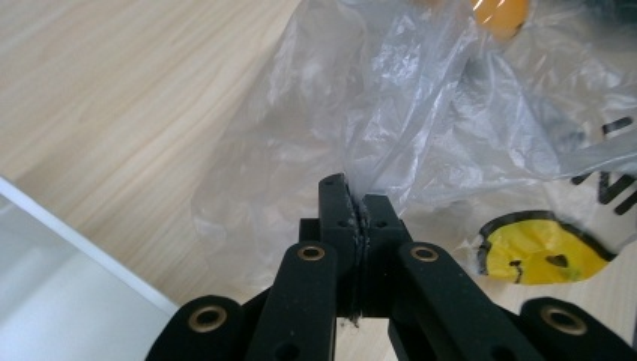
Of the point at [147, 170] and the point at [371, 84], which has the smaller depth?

The point at [371, 84]

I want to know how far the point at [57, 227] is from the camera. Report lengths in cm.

13.5 centimeters

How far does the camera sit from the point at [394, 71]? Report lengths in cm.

11.8 centimeters

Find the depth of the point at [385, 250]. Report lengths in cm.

7.9 centimeters

